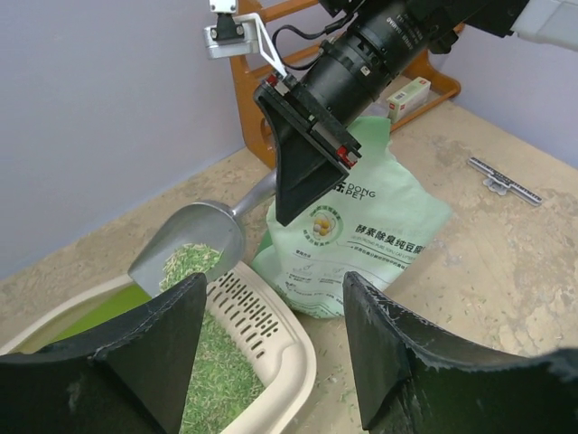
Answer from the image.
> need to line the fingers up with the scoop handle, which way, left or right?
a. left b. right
a
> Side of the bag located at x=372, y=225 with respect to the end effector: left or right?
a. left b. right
b
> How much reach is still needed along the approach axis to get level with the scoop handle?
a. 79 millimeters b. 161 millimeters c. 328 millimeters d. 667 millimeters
b
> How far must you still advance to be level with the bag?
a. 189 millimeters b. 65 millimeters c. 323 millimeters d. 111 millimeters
a
